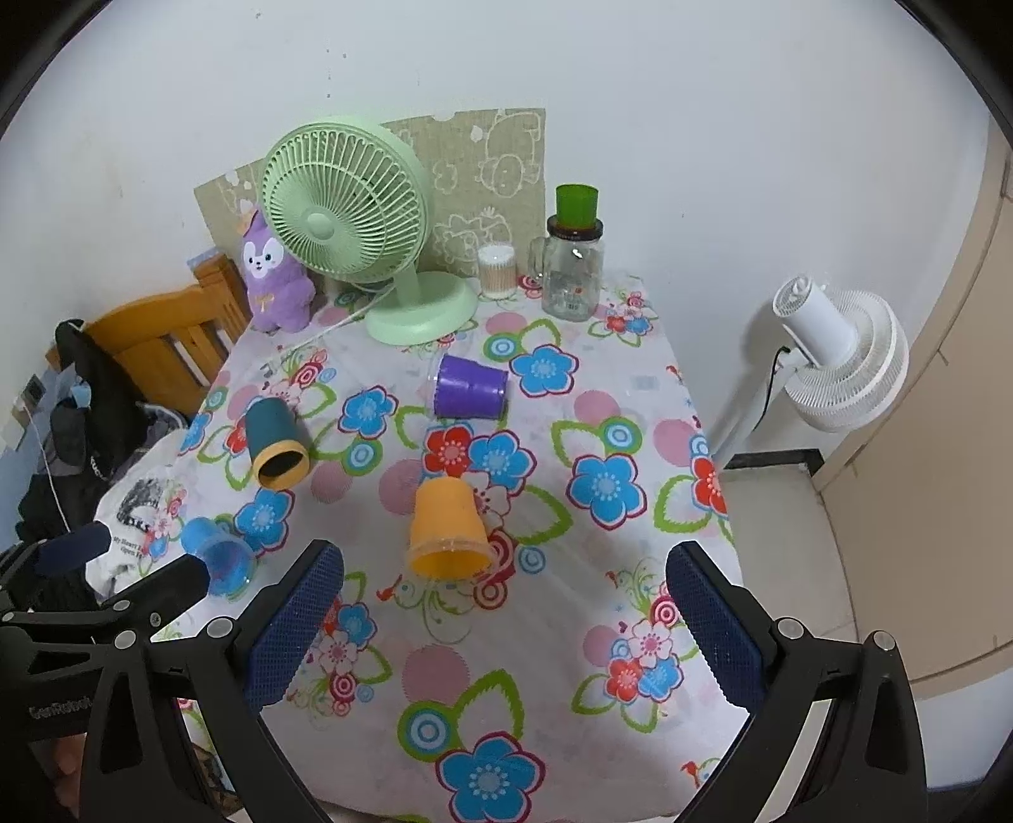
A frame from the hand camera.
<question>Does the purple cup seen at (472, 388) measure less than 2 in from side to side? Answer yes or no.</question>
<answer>No</answer>
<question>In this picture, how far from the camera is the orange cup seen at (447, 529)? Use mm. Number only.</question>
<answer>290</answer>
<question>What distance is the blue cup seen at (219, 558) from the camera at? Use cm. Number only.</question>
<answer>33</answer>
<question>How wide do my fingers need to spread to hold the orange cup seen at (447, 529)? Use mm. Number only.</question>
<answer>61</answer>
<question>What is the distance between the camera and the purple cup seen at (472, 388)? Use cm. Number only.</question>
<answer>40</answer>
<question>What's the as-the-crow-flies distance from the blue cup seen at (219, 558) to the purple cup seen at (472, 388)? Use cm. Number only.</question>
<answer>35</answer>
